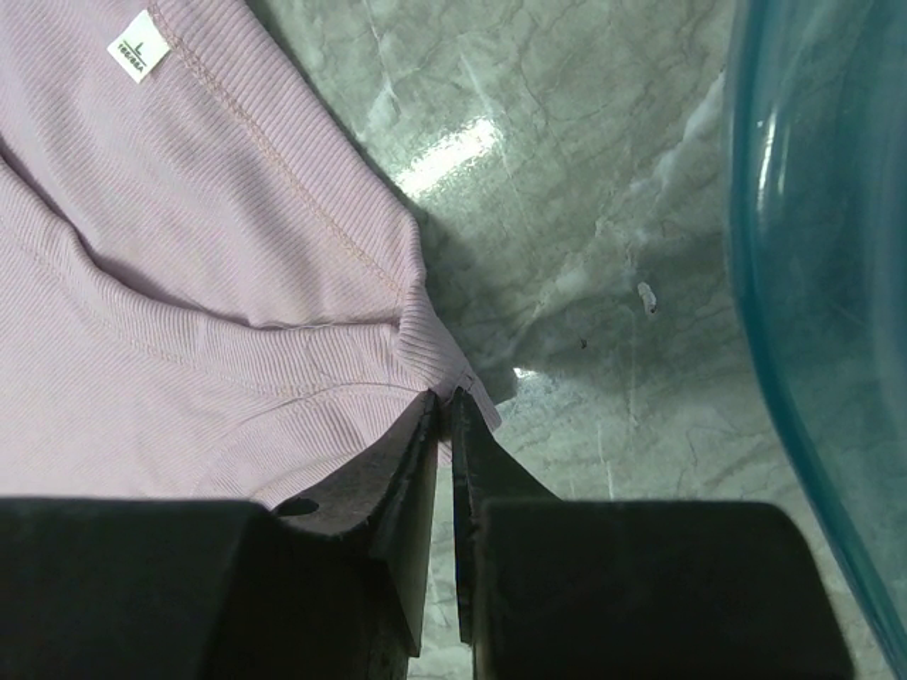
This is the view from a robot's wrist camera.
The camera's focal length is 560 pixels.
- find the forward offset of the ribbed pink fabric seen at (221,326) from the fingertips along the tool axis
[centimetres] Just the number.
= 3.9
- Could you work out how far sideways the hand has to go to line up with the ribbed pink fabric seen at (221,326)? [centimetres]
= 7.6 left
